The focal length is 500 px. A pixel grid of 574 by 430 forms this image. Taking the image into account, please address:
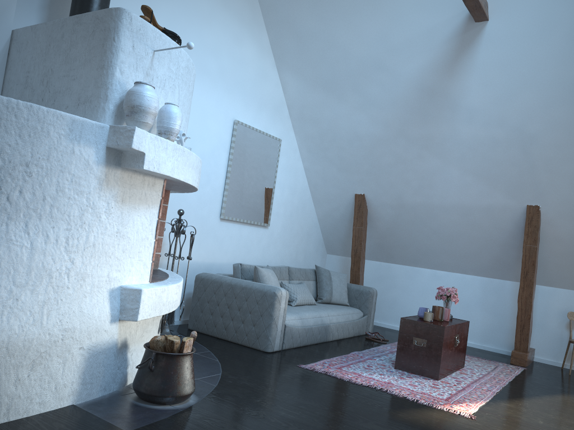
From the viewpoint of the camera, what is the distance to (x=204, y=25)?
5.39 m

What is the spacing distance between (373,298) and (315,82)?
2.90 m

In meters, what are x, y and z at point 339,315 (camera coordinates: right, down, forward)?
(0.63, 1.20, 5.93)

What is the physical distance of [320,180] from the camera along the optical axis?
23.8 ft

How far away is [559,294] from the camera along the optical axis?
6186 millimetres

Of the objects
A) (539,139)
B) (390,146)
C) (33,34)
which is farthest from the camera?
(390,146)

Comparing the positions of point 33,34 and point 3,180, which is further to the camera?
point 33,34

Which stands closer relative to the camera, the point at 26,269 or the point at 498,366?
the point at 26,269

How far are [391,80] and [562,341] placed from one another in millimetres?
3811

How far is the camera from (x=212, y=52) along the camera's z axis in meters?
5.53

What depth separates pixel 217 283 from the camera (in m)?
5.09

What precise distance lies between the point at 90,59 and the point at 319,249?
535 cm

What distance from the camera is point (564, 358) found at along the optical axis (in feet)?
19.5

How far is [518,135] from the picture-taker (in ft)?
17.7

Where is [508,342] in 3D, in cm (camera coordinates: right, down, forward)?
(287, 166, 644)

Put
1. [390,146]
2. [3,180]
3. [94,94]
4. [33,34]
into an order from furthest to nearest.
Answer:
[390,146], [33,34], [94,94], [3,180]

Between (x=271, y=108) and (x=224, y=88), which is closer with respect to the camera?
(x=224, y=88)

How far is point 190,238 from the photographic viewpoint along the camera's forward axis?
4.99 metres

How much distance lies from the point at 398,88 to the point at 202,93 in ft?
7.42

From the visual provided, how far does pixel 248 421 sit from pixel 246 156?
12.4 feet

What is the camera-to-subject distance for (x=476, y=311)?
6.70 meters

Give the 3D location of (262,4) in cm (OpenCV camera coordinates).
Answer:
(-31, -259, 610)

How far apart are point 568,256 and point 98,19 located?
5581 millimetres
